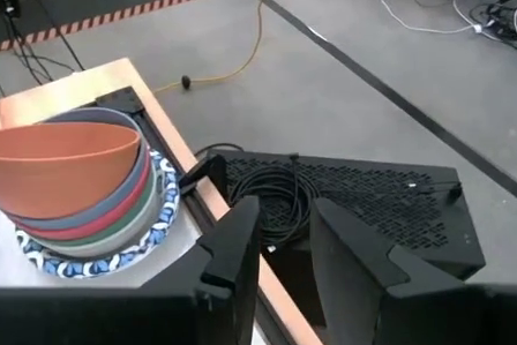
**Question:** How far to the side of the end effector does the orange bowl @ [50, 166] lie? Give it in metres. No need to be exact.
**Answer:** left 0.17 m

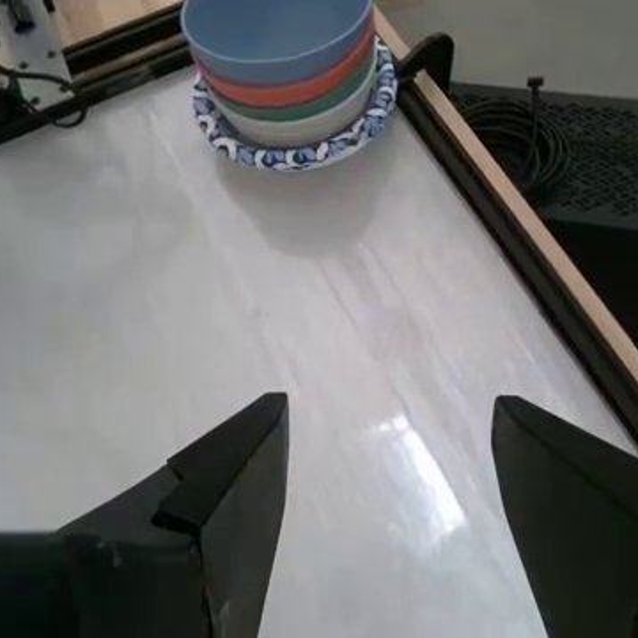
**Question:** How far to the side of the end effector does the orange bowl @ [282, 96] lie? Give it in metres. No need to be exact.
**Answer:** left 0.05 m

